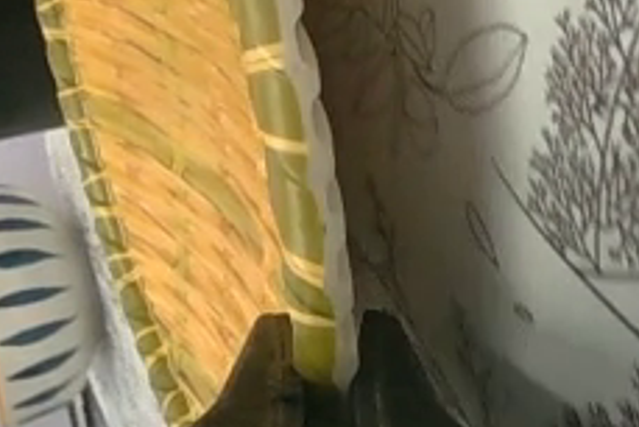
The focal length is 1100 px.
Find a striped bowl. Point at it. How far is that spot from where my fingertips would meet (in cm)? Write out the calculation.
Where the fingertips would meet: pixel (336, 343), depth ≈ 14.9 cm
Striped bowl: pixel (26, 272), depth ≈ 45.4 cm
Ahead = object depth - fingertip depth = 45.4 - 14.9 = 30.5 cm
Right of the fingertips ≈ -13.1 cm
Down from the fingertips ≈ 1.0 cm
Total distance = sqrt(ahead^2 + right^2 + down^2) = sqrt(30.5^2 + (-13.1)^2 + 1.0^2) = 33.2 cm
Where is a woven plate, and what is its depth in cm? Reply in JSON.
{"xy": [168, 6], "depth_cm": 19.2}
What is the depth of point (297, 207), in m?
0.107
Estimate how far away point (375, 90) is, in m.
0.151
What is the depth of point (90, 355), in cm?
48.5
